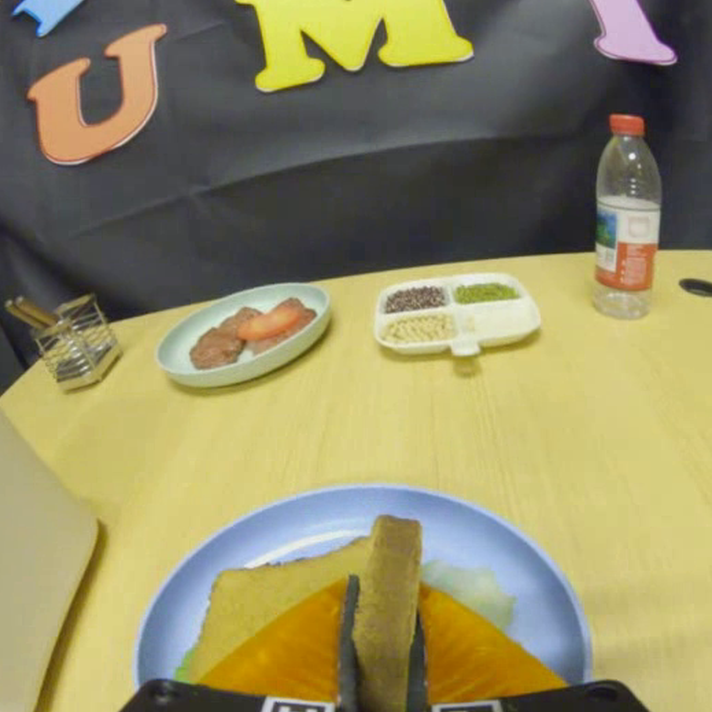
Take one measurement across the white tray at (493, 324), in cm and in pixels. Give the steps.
Actual span ≈ 16.2 cm
Edge pixels: (374, 326), (536, 306)
Span in pixels = √((536 - 374)² + (326 - 306)²) = 163 px
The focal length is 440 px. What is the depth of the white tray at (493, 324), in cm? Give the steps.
Depth = focal length × actual span / span in pixels = 440 × 16.2 / 163 = 43.7 cm
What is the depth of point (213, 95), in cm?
50.6
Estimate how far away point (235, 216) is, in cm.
64.1
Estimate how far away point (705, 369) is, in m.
0.311
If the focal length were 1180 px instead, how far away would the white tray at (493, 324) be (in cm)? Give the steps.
Depth = focal length × actual span / span in pixels = 1180 × 16.2 / 163 = 117.3 cm
